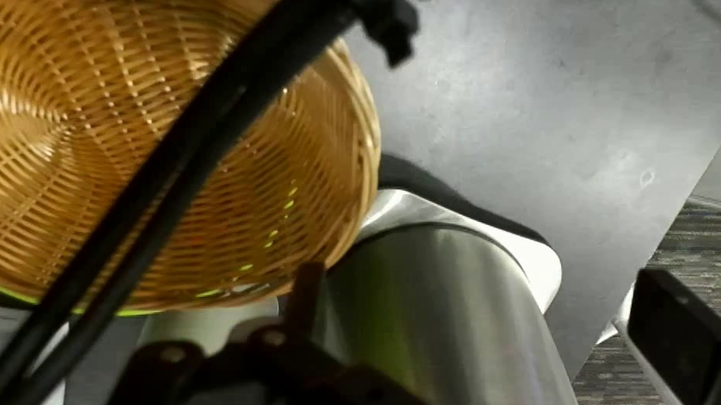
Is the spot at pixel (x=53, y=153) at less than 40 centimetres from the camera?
yep
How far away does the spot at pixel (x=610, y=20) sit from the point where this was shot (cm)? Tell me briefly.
From where the picture was taken, the spot at pixel (x=610, y=20) is about 32.2 centimetres away.
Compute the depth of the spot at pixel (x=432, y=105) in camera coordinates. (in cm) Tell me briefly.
The z-distance from the camera to the spot at pixel (x=432, y=105) is 34.0 centimetres.
